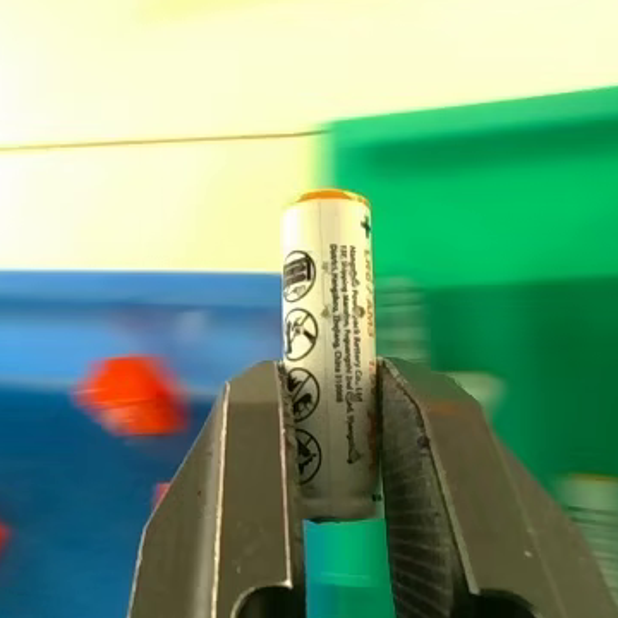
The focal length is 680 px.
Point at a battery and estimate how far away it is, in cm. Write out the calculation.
Position in the image: (328, 351)
Edge pixels: (324, 191), (336, 521)
Size in the image = √((336 - 324)² + (521 - 191)²) = 330 px
Real size ≈ 4.7 cm
Depth = focal length · real size / size in the image = 680 · 4.7 / 330 = 9.7 cm
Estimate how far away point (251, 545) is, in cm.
6.0
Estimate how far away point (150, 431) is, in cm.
22.3
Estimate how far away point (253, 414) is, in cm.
7.6
